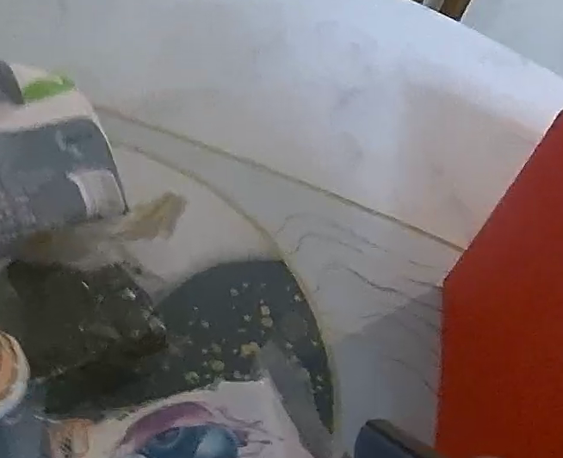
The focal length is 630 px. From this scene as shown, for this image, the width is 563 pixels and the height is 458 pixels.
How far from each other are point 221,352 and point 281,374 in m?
0.024

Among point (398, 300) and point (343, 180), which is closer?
point (398, 300)

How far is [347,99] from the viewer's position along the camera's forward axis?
0.387 meters

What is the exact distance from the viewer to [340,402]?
239mm

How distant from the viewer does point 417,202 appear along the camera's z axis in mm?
338

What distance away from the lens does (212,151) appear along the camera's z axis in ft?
1.042

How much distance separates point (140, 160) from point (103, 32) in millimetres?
117

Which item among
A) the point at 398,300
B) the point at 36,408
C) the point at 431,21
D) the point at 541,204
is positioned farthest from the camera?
the point at 431,21

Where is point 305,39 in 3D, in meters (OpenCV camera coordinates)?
(0.019, -0.129, 0.425)

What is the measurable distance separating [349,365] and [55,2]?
291 millimetres

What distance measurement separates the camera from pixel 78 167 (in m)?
0.227

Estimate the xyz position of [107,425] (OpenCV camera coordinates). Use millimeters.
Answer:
(-48, 56, 171)

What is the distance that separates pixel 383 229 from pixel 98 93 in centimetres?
16.2

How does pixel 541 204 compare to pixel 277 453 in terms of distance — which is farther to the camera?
pixel 541 204

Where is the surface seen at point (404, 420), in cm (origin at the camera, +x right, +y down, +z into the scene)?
(5.0, 7.4, 24.3)

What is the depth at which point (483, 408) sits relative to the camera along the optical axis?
0.213 metres

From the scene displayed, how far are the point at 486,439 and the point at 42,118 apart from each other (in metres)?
0.206

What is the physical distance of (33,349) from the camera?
191mm

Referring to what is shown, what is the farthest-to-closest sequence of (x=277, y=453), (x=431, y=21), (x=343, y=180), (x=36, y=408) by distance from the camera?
(x=431, y=21) → (x=343, y=180) → (x=36, y=408) → (x=277, y=453)

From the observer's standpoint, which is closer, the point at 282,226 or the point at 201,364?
the point at 201,364

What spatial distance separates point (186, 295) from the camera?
251 millimetres

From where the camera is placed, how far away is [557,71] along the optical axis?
116.7 centimetres

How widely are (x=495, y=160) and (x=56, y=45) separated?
0.908 ft
